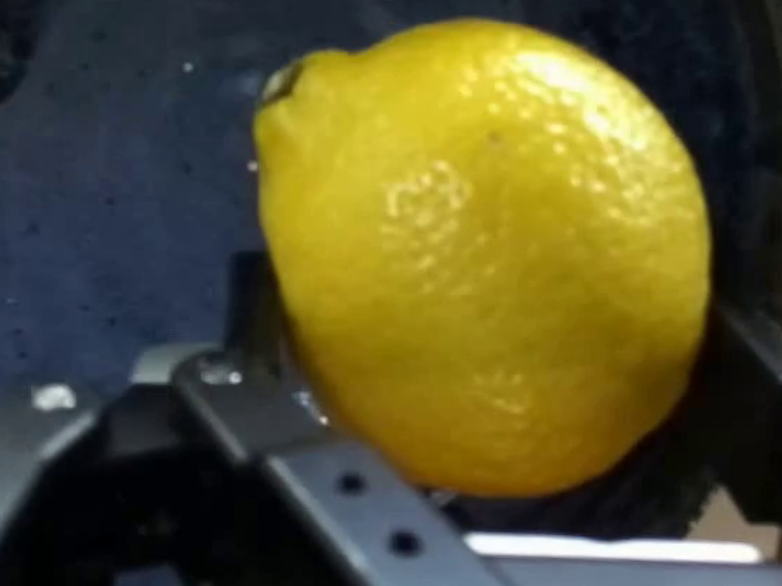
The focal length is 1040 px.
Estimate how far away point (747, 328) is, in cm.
14.6
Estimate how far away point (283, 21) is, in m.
0.212
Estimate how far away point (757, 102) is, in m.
0.153
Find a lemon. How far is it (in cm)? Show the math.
Position in the image: (481, 198)
Edge pixels: (435, 24), (554, 492)
Apparent size = √((554 - 435)² + (492 - 24)²) = 483 px
Real size ≈ 6.9 cm
Depth = focal length · real size / apparent size = 1040 · 6.9 / 483 = 14.9 cm
